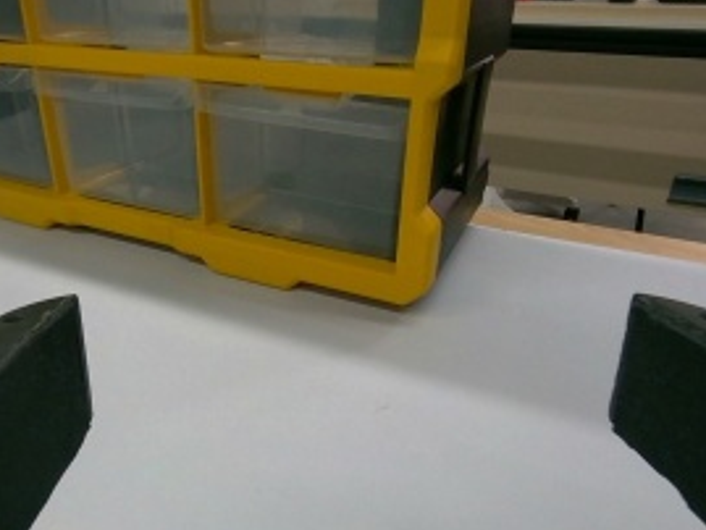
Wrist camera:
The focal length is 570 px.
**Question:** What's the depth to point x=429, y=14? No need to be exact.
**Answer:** about 238 millimeters

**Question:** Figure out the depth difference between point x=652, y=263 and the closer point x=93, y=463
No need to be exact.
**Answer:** about 179 millimeters

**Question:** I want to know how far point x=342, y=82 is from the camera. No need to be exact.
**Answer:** about 262 millimeters

